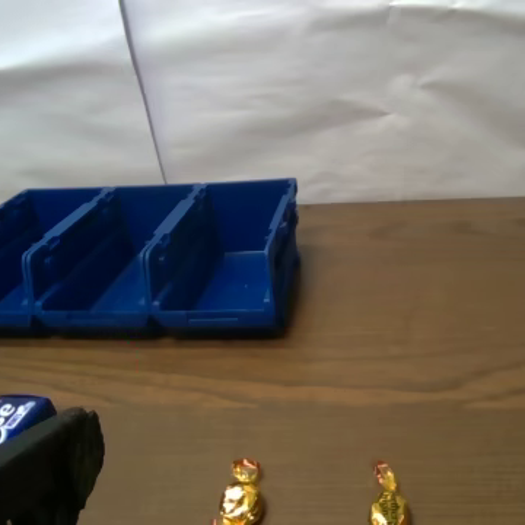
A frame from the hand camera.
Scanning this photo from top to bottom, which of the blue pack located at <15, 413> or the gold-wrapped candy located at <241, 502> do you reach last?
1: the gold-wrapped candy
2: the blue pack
1
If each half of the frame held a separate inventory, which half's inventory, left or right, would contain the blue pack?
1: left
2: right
1
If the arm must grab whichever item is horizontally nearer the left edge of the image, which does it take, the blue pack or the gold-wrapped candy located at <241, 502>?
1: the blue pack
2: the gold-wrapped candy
1
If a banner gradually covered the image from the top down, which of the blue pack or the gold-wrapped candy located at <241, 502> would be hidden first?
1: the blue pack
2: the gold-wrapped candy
1
